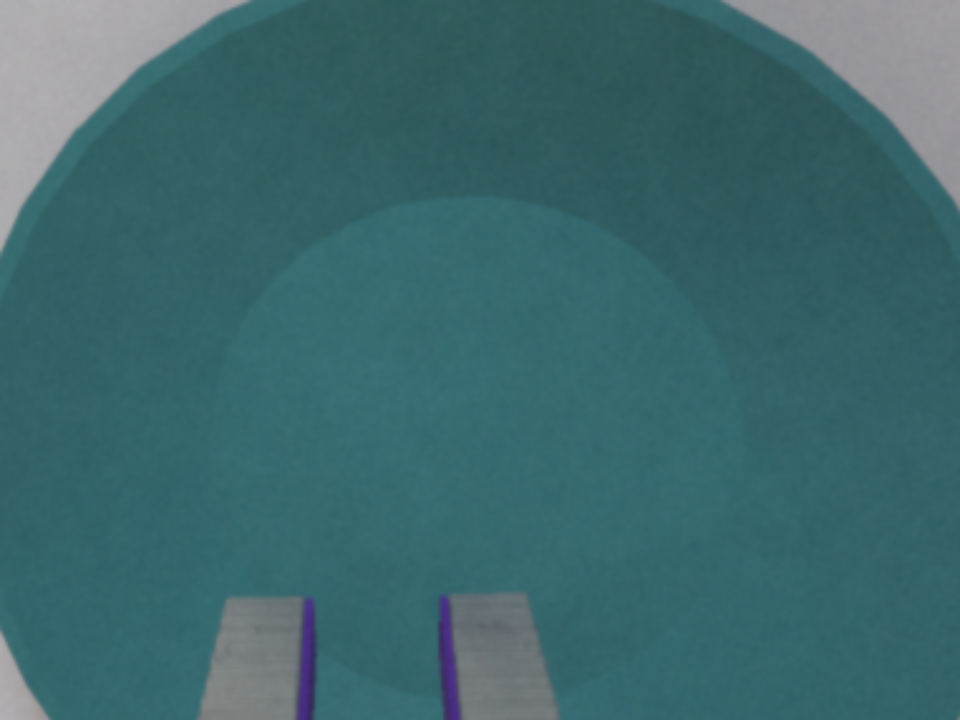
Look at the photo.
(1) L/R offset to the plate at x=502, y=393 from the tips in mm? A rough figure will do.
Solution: 21 to the right
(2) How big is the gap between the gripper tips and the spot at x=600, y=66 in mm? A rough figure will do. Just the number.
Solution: 82
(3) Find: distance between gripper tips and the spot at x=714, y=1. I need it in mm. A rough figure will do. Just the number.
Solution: 91
